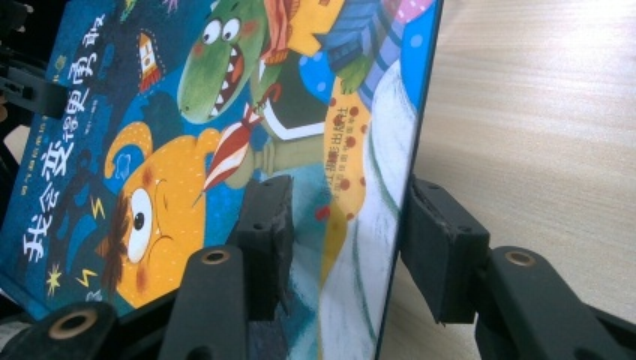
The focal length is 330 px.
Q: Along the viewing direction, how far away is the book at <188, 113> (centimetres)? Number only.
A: 14.7
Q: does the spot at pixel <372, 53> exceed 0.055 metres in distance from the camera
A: Yes.
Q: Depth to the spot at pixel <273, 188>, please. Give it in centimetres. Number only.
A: 8.9
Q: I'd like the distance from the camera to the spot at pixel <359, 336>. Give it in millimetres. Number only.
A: 77
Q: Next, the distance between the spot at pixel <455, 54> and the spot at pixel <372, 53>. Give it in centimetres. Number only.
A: 16.2
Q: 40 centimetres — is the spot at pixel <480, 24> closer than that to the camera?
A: Yes.
